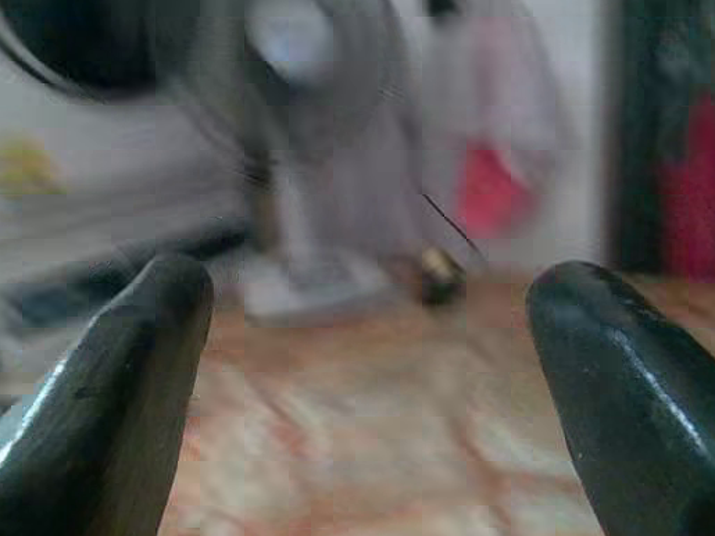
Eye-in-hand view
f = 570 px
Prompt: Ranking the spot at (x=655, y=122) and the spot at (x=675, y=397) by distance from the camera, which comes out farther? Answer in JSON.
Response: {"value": "spot at (x=655, y=122)"}

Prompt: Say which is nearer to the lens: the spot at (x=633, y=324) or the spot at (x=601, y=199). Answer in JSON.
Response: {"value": "spot at (x=633, y=324)"}

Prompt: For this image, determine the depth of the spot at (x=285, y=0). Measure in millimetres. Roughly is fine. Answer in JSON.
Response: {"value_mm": 863}

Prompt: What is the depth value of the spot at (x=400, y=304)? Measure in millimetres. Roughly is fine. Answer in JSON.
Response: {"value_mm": 853}

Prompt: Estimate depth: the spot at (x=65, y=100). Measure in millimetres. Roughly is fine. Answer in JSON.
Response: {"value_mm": 839}

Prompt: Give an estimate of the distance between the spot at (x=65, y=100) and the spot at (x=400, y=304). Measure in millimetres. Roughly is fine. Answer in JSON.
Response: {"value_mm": 591}

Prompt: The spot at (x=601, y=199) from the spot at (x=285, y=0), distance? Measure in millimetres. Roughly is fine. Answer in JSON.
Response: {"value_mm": 584}

